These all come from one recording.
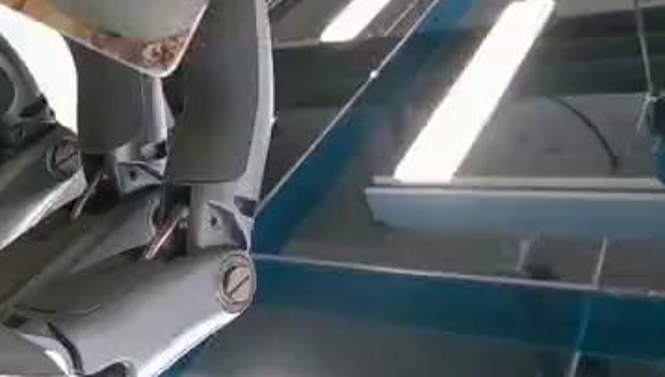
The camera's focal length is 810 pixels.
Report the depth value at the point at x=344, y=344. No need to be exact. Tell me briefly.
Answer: Estimated at 8 feet.
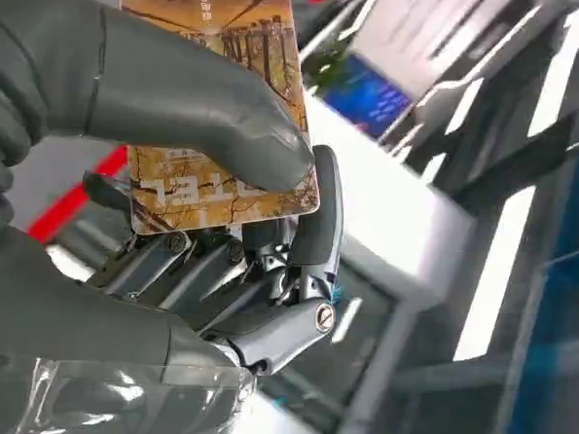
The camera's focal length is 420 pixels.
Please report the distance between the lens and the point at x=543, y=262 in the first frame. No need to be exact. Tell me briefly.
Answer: Looks like 8 feet.
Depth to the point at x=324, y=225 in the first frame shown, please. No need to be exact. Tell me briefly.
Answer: 9 feet from the camera.
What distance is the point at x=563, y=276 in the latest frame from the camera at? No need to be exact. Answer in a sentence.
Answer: I'd estimate 7 feet.
